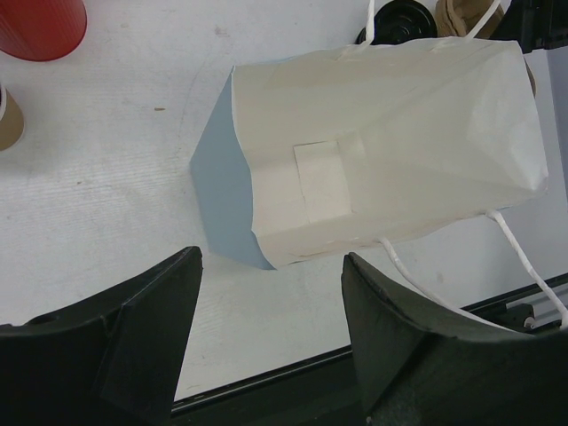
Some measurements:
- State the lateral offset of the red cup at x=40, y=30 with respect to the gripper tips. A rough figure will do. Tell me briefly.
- Around 0.23 meters to the left.
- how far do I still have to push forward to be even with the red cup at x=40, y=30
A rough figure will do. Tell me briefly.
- About 0.26 meters along the axis.
